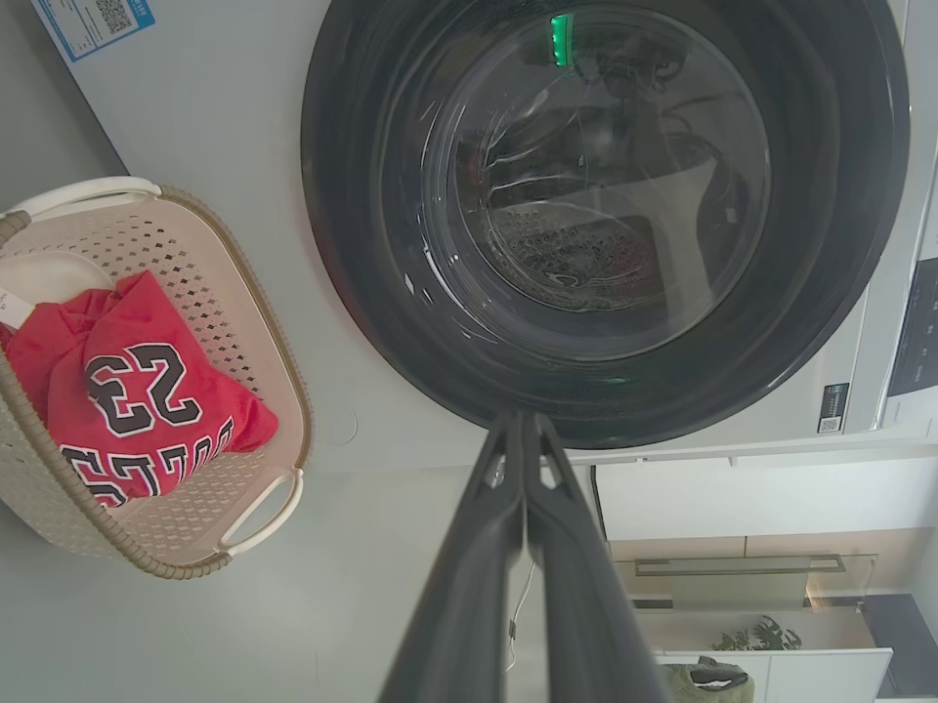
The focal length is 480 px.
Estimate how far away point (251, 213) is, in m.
0.427
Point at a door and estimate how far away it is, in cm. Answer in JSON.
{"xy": [608, 216], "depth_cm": 45.7}
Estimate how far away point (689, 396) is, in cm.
46.1
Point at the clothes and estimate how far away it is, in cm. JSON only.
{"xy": [143, 401], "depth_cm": 36.5}
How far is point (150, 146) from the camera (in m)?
0.399
